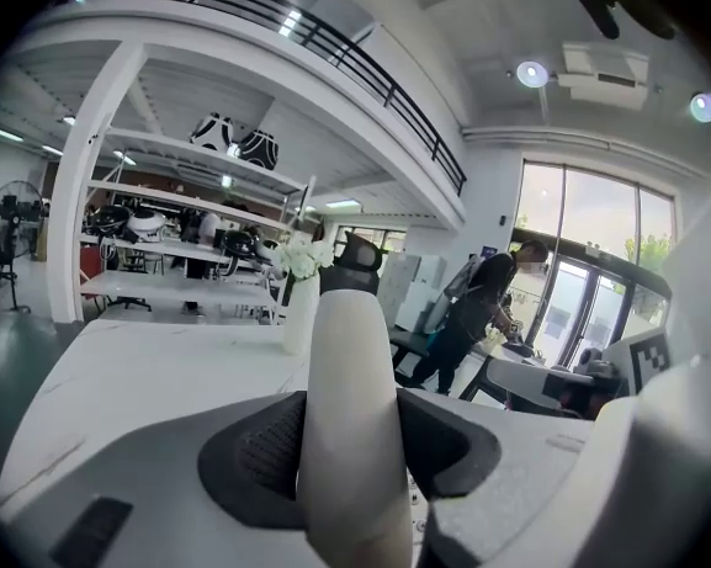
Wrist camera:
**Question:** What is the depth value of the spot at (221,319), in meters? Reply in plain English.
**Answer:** In this image, the depth of the spot at (221,319) is roughly 2.219 meters.

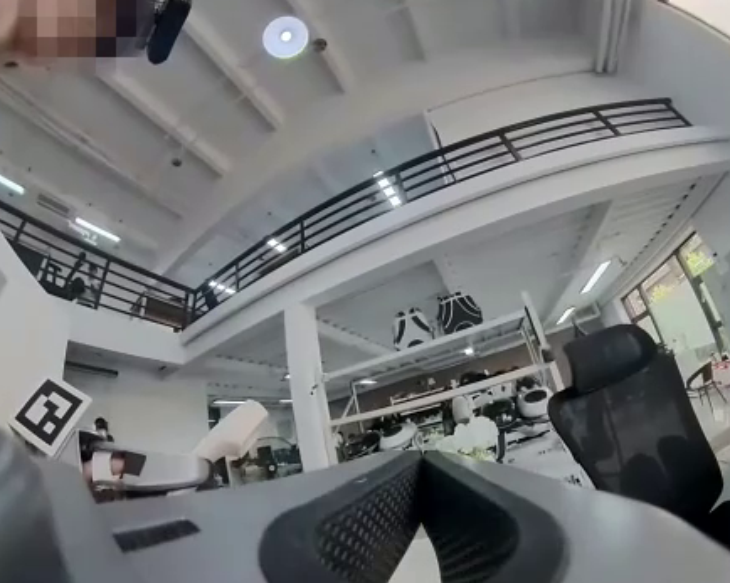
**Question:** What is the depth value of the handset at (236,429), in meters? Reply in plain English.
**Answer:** In this image, the depth of the handset at (236,429) is roughly 0.233 meters.

